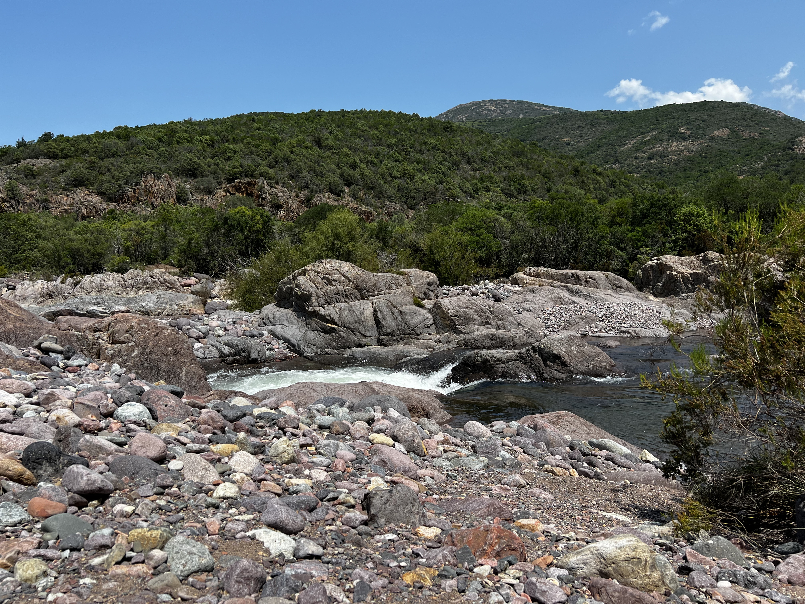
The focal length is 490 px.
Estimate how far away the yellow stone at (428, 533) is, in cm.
376.8
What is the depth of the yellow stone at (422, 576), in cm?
314.3
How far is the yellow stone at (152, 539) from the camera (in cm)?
312.1
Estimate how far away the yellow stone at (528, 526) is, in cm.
405.1
